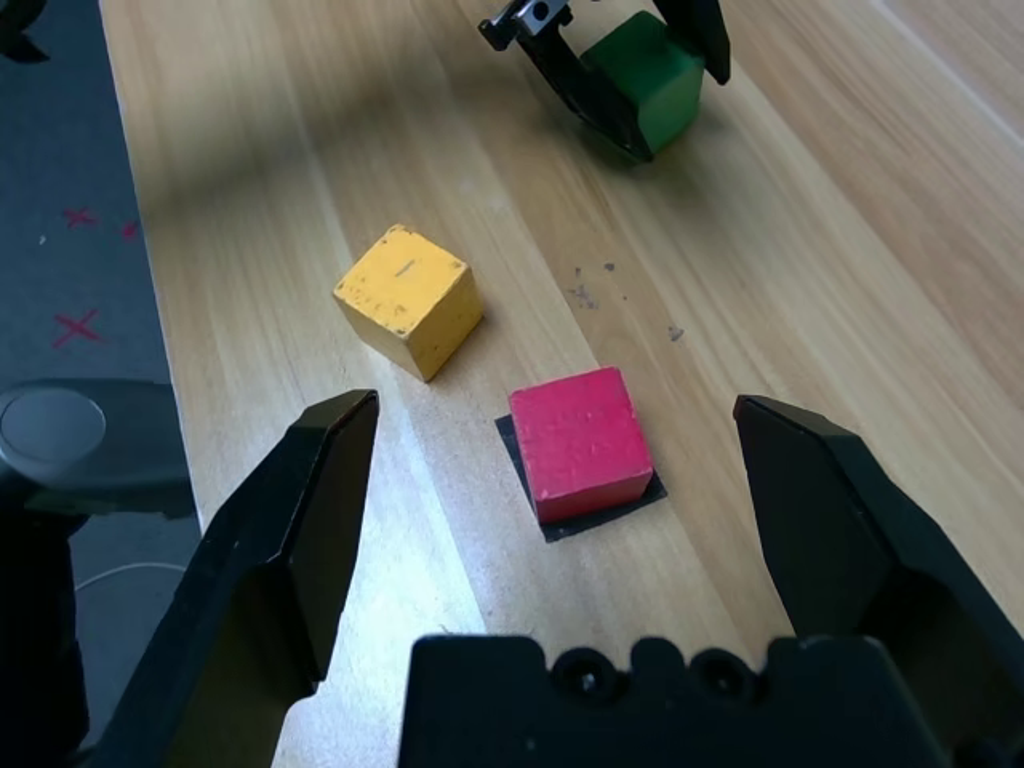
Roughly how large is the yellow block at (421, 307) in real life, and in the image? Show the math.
Physical size ≈ 5.3 cm
Edge pixels: (361, 259), (462, 340)
Apparent size = √((462 - 361)² + (340 - 259)²) = 129 px
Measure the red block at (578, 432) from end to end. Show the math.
Physical size ≈ 4.8 cm
Edge pixels: (564, 379), (599, 508)
Apparent size = √((599 - 564)² + (508 - 379)²) = 134 px
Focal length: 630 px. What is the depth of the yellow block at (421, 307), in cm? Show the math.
Distance = focal length × physical size / apparent size = 630 × 5.3 / 129 = 25.9 cm
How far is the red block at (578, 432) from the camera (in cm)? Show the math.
Distance = focal length × physical size / apparent size = 630 × 4.8 / 134 = 22.6 cm
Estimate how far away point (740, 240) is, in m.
0.284
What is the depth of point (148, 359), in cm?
118.6
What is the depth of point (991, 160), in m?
0.288
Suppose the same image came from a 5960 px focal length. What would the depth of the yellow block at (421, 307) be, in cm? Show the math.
Distance = focal length × physical size / apparent size = 5960 × 5.3 / 129 = 244.9 cm
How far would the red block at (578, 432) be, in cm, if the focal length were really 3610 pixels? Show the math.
Distance = focal length × physical size / apparent size = 3610 × 4.8 / 134 = 129.3 cm
